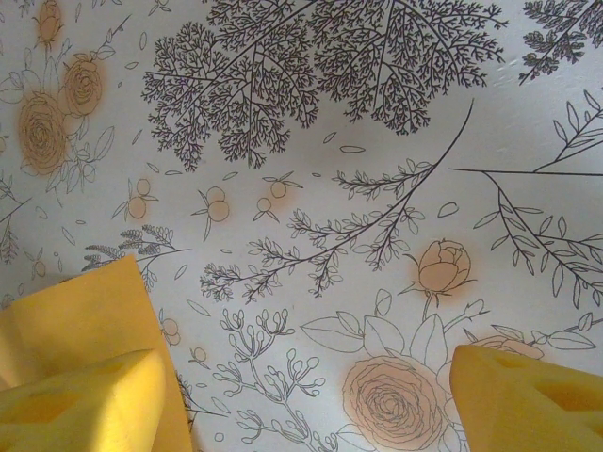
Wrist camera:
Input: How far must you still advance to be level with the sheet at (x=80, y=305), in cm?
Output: 9.6cm
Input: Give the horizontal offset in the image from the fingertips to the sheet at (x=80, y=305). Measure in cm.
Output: 12.5cm left
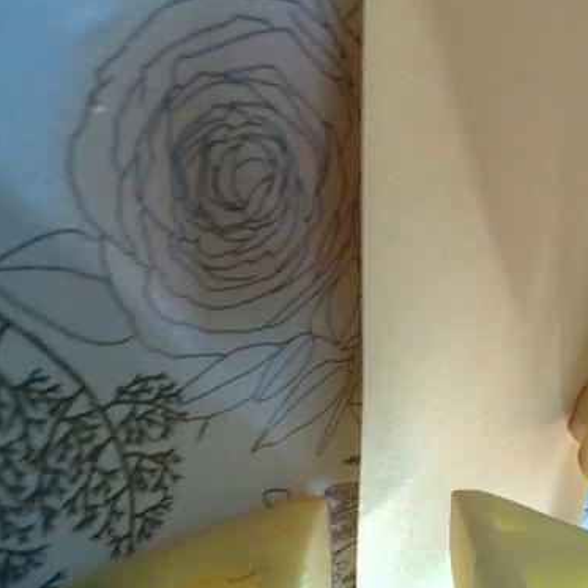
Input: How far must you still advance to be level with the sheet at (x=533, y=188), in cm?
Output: 4.1cm
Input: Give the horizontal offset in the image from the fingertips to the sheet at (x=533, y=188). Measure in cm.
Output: 2.6cm right
